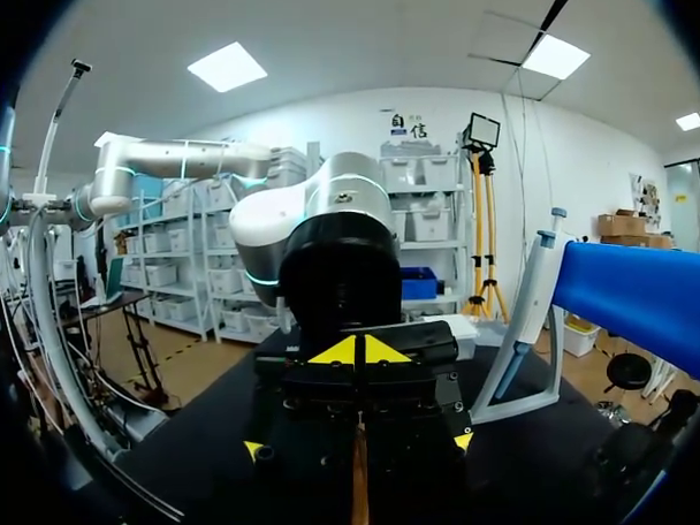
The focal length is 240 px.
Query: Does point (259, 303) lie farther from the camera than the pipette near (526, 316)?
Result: Yes.
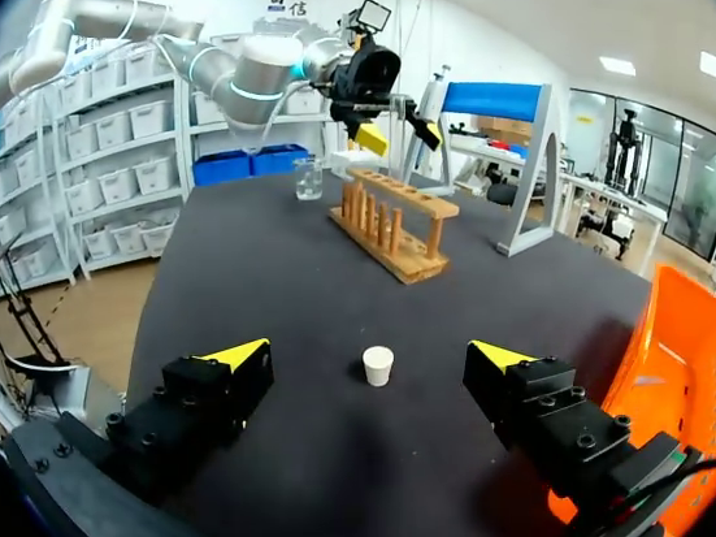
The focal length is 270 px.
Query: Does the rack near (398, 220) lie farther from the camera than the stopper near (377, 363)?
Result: Yes.
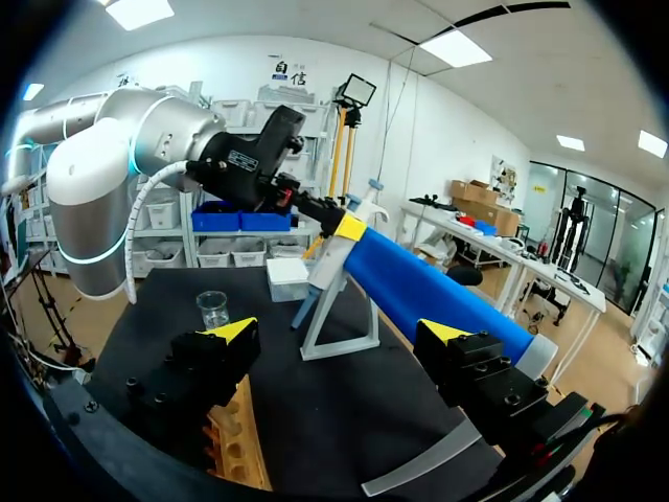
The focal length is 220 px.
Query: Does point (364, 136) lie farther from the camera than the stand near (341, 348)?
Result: Yes.
